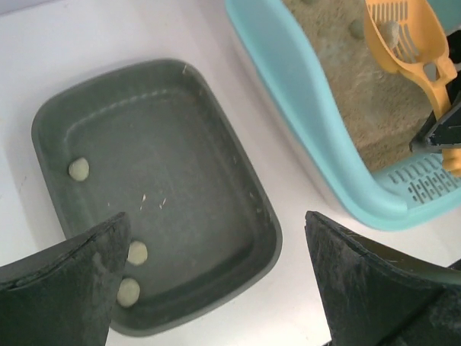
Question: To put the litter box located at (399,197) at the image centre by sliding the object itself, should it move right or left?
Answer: left

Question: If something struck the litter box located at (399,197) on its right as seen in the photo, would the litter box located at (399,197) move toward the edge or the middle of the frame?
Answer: the middle

